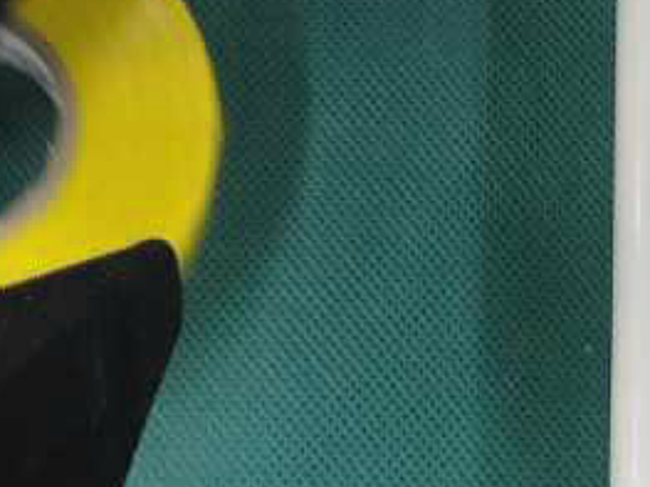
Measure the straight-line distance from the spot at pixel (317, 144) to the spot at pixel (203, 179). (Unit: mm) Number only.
30
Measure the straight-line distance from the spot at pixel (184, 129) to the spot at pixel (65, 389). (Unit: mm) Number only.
96
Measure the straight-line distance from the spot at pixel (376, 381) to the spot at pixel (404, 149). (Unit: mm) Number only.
36
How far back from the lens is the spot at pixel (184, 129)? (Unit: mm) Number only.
219
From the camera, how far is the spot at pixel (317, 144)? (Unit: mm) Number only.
243
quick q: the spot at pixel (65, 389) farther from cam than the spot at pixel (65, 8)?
Nope.
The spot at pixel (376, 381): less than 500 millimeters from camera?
Yep.
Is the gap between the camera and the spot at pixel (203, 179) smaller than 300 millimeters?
Yep.
